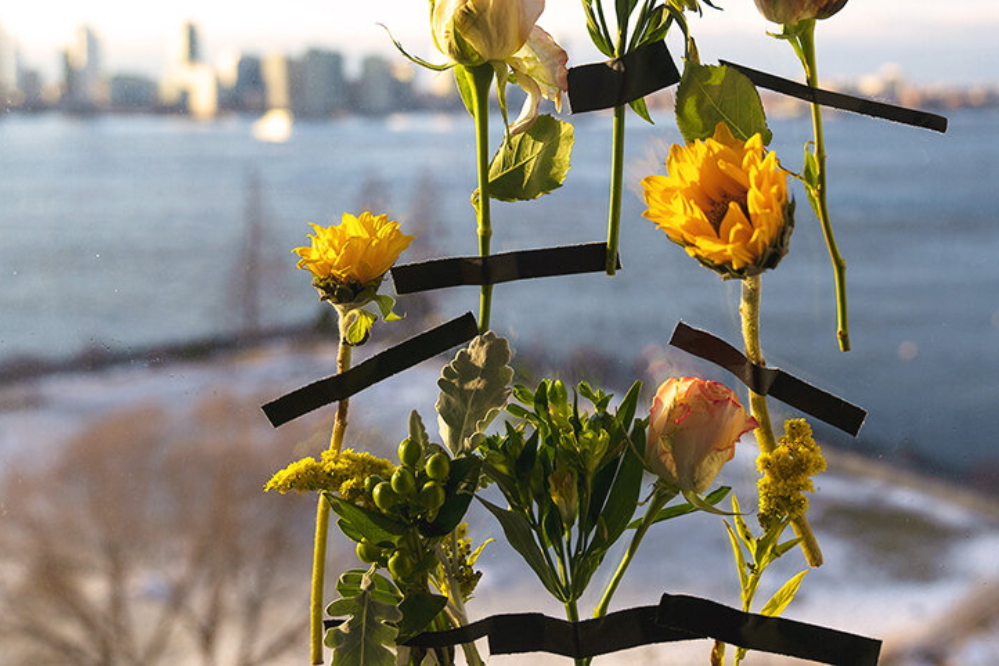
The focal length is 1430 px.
Q1. What is the real-world size of the black tape strip @ x=561, y=633 at its longest? Use centimeters. A rough figure will do. Number only.
A1. 12

Q2. Would a 3.5 cm slot accommodate the yellow flower @ x=724, y=204 widthwise? Return a boolean.
A2. false

Q3. What's your best estimate of how long the green stem @ x=821, y=182 is? Use centimeters. A rough figure will do. Number only.
A3. 14

Q4. Estimate, in the real 3D scene, the distance from the green stem @ x=821, y=182 to the rose bud @ x=497, y=24. Use centimeters. A rough figure will do. Number only.
A4. 16

Q5. dist the black tape strip @ x=561, y=633 to the yellow flower @ x=724, y=204? Use centimeters. A rough figure will do. Number only.
A5. 19

